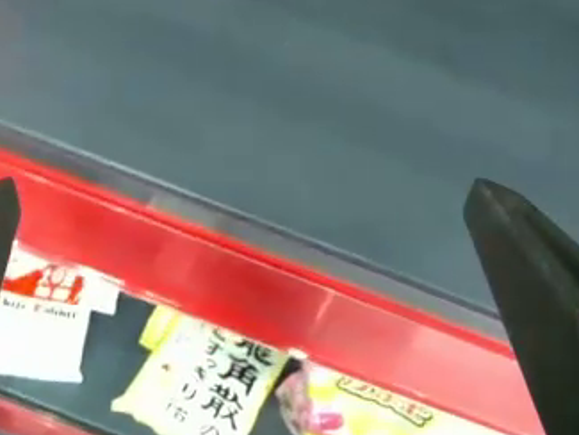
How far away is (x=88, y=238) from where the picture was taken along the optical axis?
0.222 meters

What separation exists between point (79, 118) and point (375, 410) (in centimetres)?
40.8

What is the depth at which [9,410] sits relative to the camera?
55.2 centimetres

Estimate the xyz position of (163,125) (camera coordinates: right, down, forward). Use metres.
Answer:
(-0.054, -0.039, 0.242)

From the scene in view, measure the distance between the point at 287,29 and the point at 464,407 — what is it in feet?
0.636

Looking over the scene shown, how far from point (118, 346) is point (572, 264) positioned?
1.824ft

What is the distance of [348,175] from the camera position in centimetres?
25.6

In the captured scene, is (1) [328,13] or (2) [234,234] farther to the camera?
(1) [328,13]

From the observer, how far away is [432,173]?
271 millimetres

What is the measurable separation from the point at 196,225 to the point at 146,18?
12.0 cm

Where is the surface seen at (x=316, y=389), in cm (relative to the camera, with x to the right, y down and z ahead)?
(2.3, 16.0, 55.1)

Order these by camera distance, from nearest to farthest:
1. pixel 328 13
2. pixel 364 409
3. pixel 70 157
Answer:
pixel 70 157
pixel 328 13
pixel 364 409

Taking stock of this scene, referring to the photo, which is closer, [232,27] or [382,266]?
[382,266]

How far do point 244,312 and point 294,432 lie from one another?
0.413m

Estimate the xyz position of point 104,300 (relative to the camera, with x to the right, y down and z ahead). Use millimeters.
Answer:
(-201, 90, 609)

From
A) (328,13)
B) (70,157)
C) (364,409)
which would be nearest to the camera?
(70,157)

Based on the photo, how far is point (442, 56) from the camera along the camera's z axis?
32.2cm

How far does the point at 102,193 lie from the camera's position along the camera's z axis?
0.705 feet

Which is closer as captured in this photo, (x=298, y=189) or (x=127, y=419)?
(x=298, y=189)

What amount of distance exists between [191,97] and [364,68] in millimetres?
93

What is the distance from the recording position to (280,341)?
0.238m

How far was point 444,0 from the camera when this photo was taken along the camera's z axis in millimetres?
351

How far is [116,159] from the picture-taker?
22.4 cm
